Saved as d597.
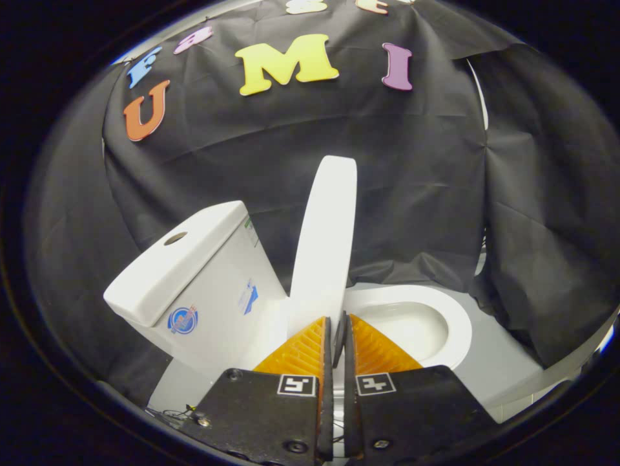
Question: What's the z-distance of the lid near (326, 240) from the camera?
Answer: 137 millimetres

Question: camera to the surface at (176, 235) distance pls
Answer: 328 millimetres

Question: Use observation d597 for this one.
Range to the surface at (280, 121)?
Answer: 710 millimetres

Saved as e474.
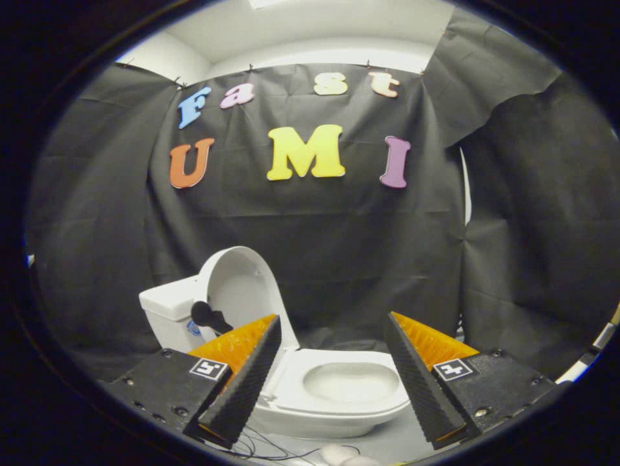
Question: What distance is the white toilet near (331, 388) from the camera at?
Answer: 434 millimetres

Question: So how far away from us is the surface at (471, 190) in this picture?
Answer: 735 millimetres

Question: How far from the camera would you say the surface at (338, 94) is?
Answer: 927 millimetres

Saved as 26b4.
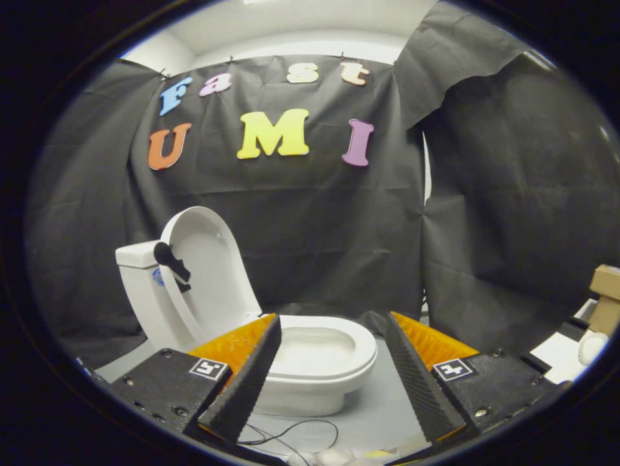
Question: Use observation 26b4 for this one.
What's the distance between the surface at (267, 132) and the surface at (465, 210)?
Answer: 1044 millimetres

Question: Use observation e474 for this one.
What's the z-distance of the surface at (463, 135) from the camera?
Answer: 630 millimetres

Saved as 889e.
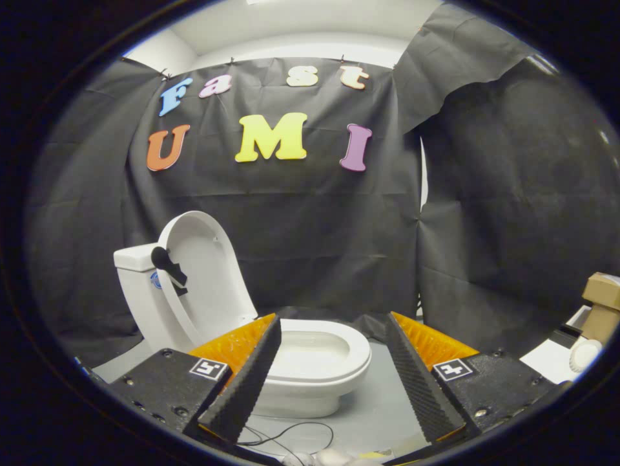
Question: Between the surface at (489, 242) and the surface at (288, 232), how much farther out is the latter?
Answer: 634 millimetres

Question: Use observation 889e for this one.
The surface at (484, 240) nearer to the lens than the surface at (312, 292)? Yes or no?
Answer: yes

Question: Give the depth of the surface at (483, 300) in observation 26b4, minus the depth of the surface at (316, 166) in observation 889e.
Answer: -544 millimetres

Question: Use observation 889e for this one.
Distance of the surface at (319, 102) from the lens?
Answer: 971 millimetres

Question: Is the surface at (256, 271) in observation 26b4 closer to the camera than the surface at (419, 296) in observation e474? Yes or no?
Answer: no

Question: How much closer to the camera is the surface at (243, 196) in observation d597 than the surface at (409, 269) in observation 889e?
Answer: 148 millimetres

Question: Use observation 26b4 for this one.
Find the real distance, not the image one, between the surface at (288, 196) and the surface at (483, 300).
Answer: 1046 millimetres

